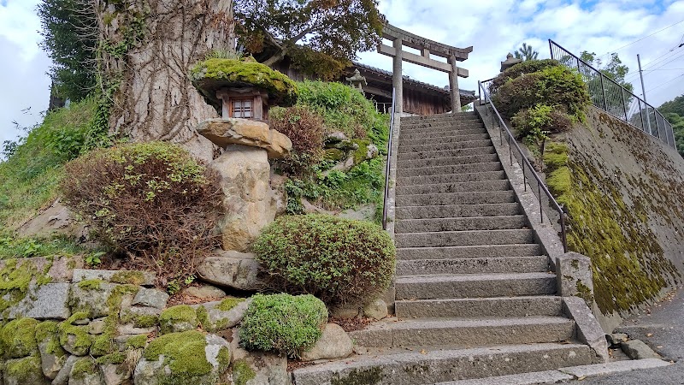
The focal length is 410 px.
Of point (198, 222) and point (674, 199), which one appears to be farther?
point (674, 199)

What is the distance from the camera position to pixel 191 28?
24.5 ft

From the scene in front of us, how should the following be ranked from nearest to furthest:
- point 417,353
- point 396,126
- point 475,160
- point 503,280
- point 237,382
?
point 237,382
point 417,353
point 503,280
point 475,160
point 396,126

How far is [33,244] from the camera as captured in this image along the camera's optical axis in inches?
164

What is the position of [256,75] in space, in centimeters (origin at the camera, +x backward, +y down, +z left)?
(-509, -143, 105)

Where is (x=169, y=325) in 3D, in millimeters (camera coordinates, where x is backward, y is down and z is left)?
(-3367, 1081, 1401)

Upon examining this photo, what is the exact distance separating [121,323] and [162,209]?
117 cm

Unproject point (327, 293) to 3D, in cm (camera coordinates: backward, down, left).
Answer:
(-416, 101, 14)

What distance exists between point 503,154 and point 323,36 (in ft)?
22.4

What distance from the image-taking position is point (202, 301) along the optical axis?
396 cm

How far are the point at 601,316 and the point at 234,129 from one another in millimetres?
4934

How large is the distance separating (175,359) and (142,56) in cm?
602

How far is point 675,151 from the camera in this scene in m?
16.7

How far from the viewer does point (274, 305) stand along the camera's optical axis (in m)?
3.56

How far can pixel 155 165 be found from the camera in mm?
4246

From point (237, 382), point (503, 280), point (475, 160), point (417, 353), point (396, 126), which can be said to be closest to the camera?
point (237, 382)

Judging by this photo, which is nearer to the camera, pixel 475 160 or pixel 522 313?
pixel 522 313

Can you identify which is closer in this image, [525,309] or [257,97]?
[525,309]

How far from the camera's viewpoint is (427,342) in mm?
4152

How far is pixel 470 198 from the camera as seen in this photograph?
691 cm

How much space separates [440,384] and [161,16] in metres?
7.30

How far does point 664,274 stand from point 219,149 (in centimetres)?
852

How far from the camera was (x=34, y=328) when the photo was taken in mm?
3416
